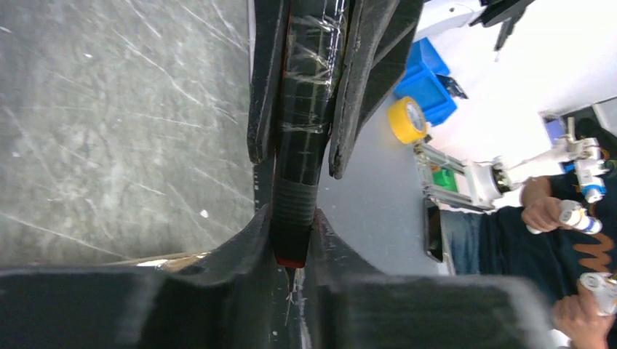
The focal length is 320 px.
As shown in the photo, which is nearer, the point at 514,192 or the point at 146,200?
the point at 146,200

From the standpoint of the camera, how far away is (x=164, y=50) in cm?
41.4

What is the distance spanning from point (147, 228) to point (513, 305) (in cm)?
35.9

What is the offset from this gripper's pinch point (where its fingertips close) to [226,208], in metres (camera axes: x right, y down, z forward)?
(-0.098, 0.023, 0.255)

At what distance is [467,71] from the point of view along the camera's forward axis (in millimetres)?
1116

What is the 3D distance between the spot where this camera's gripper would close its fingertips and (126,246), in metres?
0.247

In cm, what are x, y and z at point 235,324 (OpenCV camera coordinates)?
(-1.5, 3.1, 6.6)

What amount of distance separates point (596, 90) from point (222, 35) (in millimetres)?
2309

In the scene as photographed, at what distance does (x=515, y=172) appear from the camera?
94.2cm

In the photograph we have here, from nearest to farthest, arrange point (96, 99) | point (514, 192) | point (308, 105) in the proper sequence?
1. point (308, 105)
2. point (96, 99)
3. point (514, 192)

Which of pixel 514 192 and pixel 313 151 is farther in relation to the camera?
pixel 514 192

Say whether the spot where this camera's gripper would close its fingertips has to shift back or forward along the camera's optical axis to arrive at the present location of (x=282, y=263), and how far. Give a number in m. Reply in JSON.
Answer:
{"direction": "back", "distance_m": 0.025}

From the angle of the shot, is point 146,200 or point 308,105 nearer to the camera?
point 308,105

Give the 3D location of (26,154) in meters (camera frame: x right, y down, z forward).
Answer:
(-0.256, -0.020, 0.282)

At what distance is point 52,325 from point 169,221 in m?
0.348

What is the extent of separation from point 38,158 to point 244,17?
15.39 inches

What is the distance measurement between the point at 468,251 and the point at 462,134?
0.519 meters

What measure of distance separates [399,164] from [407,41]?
0.642m

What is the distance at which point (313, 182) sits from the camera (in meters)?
0.110

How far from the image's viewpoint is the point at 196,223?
1.214ft

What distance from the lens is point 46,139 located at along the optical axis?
295 mm

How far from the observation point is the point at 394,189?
0.702 m

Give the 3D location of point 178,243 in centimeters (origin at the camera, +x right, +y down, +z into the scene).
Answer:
(-14.4, 7.5, 34.9)

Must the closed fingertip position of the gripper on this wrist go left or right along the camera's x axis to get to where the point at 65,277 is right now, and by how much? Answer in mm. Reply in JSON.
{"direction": "left", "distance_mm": 20}

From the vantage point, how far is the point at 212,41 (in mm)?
474

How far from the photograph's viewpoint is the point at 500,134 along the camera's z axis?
60.19 inches

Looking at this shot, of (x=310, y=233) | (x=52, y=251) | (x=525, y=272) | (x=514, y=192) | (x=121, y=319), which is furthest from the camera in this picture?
(x=514, y=192)
